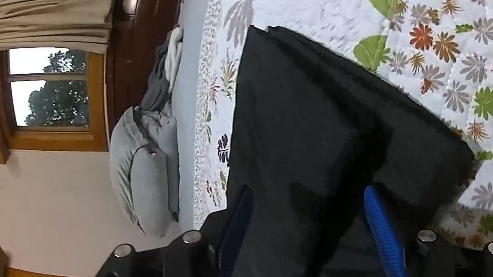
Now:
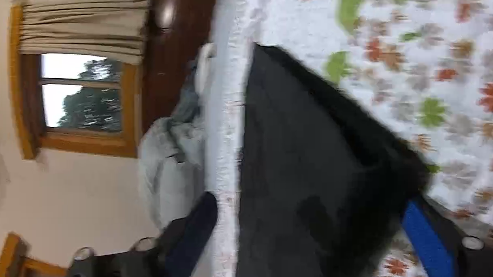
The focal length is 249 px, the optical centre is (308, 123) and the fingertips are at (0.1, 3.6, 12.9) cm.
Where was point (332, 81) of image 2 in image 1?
[370, 66]
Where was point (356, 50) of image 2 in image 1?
[399, 36]
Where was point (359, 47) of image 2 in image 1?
[404, 32]
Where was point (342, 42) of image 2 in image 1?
[379, 25]
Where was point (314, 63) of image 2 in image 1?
[342, 46]
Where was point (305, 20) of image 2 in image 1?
[320, 0]
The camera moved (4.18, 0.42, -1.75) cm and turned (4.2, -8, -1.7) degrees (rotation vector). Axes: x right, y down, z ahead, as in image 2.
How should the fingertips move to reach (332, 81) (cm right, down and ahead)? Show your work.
Same point in image 1: (370, 66)
Lens distortion: small
Without the rotation = (370, 66) rotated by (-4.2, 8, 1.7) degrees = (409, 85)
Parallax in x = 409 − 332 = 77 px
Pixels from centre = 409 − 308 = 101 px
Depth = (focal length × move right − pixels from centre × move ahead) ÷ parallax = (249 × 4.18 − 101 × (-1.75)) ÷ 77 = (1040.82 − (-176.75)) ÷ 77 = 1217.57 ÷ 77 = 15.8 cm
Right of the camera = (x − centre x) × depth ÷ focal length = (332 − 308) × 15.8 ÷ 249 = 1.5 cm
Down from the camera = (y − centre y) × depth ÷ focal length = (81 − 123) × 15.8 ÷ 249 = -2.7 cm
Offset = (right, down, depth) − fingertips = (1.5, -2.7, 15.8) − (0.1, 3.6, 12.9) = (1.4, -6.3, 2.9) cm
Would the fingertips close on that exact spot? no
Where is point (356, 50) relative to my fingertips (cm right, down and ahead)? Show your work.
Same point in image 1: (399, 36)
Lens distortion: noticeable, but triangulation still works here
Without the rotation = (399, 36) rotated by (-4.2, 8, 1.7) degrees = (441, 55)
Parallax in x = 441 − 356 = 85 px
Pixels from centre = 441 − 308 = 133 px
Depth = (focal length × move right − pixels from centre × move ahead) ÷ parallax = (249 × 4.18 − 133 × (-1.75)) ÷ 85 = (1040.82 − (-232.75)) ÷ 85 = 1273.57 ÷ 85 = 15.0 cm
Right of the camera ≈ 3.0 cm
Down from the camera ≈ -4.5 cm
Offset = (right, down, depth) − fingertips = (3.0, -4.5, 15.0) − (0.1, 3.6, 12.9) = (2.9, -8.1, 2.1) cm
Would the fingertips close on that exact spot? no
